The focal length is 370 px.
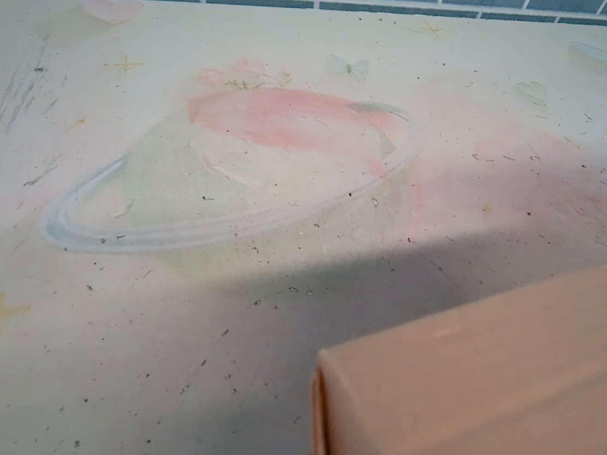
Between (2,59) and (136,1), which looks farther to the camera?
(136,1)

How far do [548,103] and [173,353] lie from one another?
0.395m

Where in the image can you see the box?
(533, 410)

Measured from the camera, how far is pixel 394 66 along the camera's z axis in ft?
1.196

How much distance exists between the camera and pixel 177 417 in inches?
6.47

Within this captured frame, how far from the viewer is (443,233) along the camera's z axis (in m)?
0.241

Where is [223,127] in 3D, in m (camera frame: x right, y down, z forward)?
(-0.058, -0.068, 0.284)

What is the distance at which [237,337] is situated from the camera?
188 mm

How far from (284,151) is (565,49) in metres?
0.405

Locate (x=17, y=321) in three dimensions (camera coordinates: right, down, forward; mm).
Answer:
(-135, 42, 186)

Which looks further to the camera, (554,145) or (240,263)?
(554,145)

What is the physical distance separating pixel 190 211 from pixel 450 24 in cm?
38.7

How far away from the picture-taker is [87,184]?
241 mm

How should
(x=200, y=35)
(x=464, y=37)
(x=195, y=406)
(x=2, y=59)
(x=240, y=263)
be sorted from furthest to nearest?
(x=464, y=37), (x=200, y=35), (x=2, y=59), (x=240, y=263), (x=195, y=406)

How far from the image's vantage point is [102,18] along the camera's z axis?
1.184 ft

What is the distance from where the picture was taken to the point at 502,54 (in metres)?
0.410

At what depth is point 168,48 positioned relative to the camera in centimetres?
34.2

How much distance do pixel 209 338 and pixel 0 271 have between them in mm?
112
